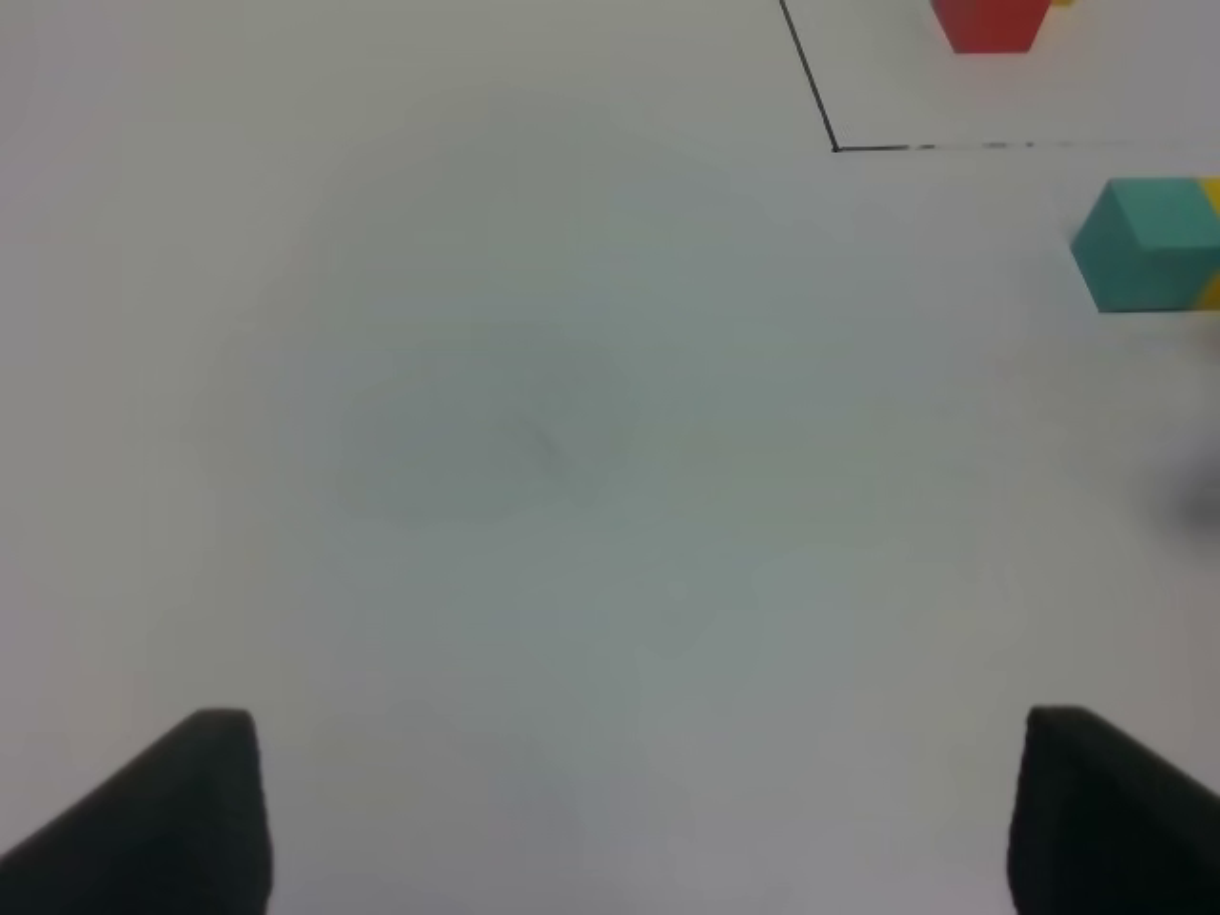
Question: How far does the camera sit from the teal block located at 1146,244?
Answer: 44.2 centimetres from the camera.

